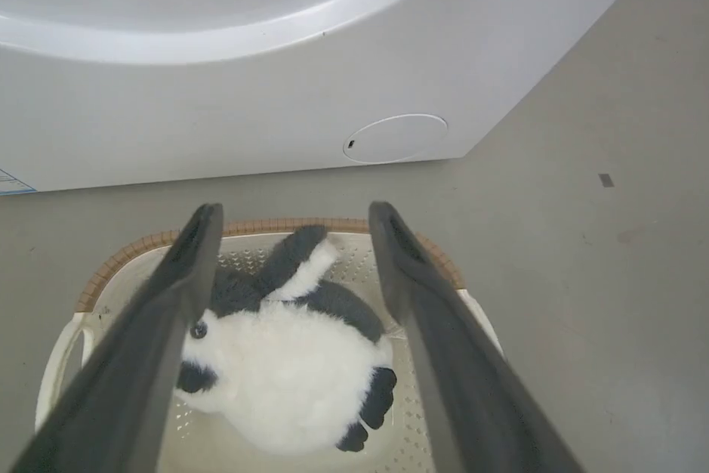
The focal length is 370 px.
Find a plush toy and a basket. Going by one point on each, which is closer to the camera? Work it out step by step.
Plush toy: at (285, 369), depth ~ 28.4 cm
Basket: at (204, 447), depth ~ 36.5 cm
Compare the depths: 28.4 < 36.5
Answer: plush toy
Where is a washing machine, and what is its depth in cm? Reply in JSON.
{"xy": [60, 58], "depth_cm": 24.7}
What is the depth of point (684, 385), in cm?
39.5
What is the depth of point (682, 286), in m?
0.441
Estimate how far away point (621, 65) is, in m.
0.582
